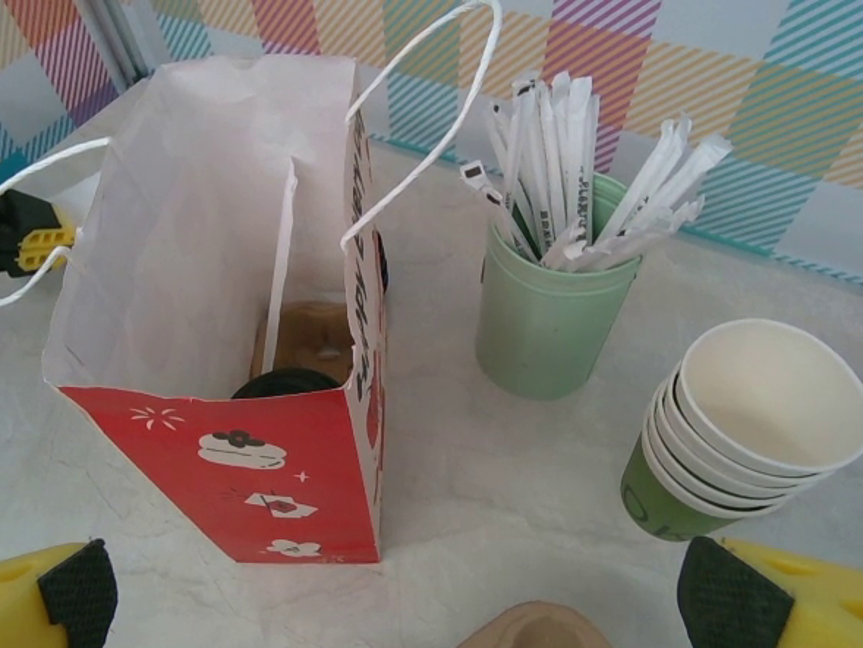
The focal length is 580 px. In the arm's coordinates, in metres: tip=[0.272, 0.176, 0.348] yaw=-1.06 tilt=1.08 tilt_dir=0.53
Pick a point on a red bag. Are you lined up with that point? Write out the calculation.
Red bag: at (292, 486)
Going straight down, the gripper lands: below the image
Error right in the image ≈ -0.058 m
Error up in the image ≈ 0.090 m
Image right, in the arm's axes = (cos(yaw), sin(yaw)) = (cos(-1.06), sin(-1.06)) = (0.489, -0.872)
Image up, in the arm's axes = (-sin(yaw), cos(yaw)) = (0.872, 0.489)
Move = error right * image right + error up * image up = -0.058 * (0.489, -0.872) + 0.090 * (0.872, 0.489) = (0.050, 0.095) m
Target = tip + move = (0.272, 0.176) + (0.050, 0.095) = (0.322, 0.271) m
Length of the move = sqrt(0.050^2 + 0.095^2) = 0.107 m
Lined up (within 0.02 m)? 0.107 >= 0.02, so no
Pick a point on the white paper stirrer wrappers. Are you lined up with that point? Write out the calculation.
White paper stirrer wrappers: at (558, 140)
Going straight down, the gripper lands: below the image
Error right in the image ≈ 0.109 m
Error up in the image ≈ 0.319 m
Image right, in the arm's axes = (cos(yaw), sin(yaw)) = (cos(-1.06), sin(-1.06)) = (0.489, -0.872)
Image up, in the arm's axes = (-sin(yaw), cos(yaw)) = (0.872, 0.489)
Move = error right * image right + error up * image up = 0.109 * (0.489, -0.872) + 0.319 * (0.872, 0.489) = (0.331, 0.061) m
Target = tip + move = (0.272, 0.176) + (0.331, 0.061) = (0.603, 0.237) m
Length of the move = sqrt(0.331^2 + 0.061^2) = 0.337 m
Lined up (within 0.02 m)? 0.337 >= 0.02, so no
